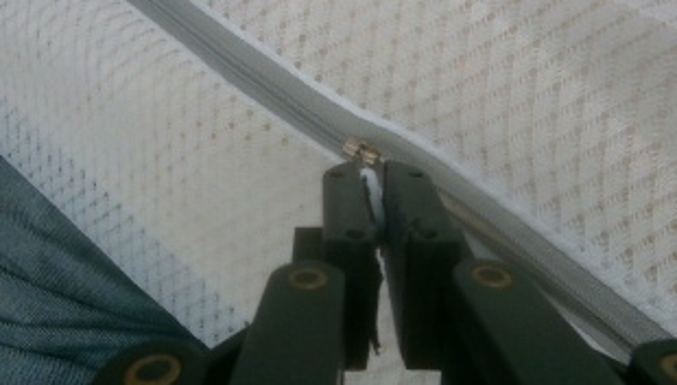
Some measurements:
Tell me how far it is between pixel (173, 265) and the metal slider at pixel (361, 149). Approximately 0.088 m.
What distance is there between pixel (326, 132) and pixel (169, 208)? About 0.066 m apart.
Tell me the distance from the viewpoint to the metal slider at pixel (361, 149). 0.143 m or so.
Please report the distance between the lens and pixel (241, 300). Depth: 0.169 m.
